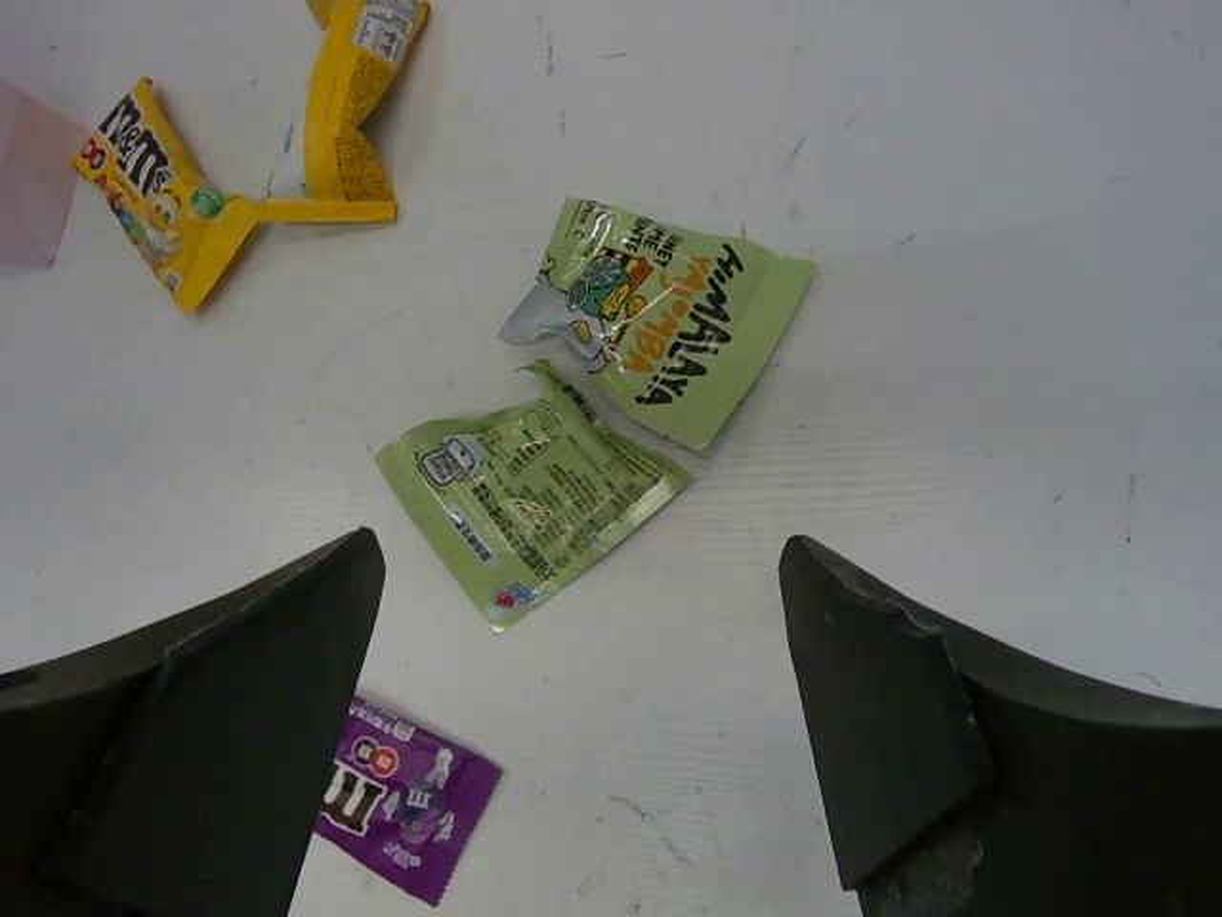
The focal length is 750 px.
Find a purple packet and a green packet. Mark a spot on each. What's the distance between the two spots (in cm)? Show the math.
Purple packet: at (405, 801), depth: about 30.0 cm
Green packet: at (520, 495), depth: about 30.1 cm
Offset in the image plane: about 13.2 cm
Depth offset = 30.1 - 30.0 = 0.1 cm
Distance = sqrt(offset in the image plane^2 + depth offset^2) = sqrt(13.2^2 + 0.1^2) = 13.2 cm
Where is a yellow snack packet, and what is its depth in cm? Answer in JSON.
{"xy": [329, 180], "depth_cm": 34.6}
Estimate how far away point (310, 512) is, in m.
0.342
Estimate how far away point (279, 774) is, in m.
0.106
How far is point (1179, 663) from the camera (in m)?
0.245
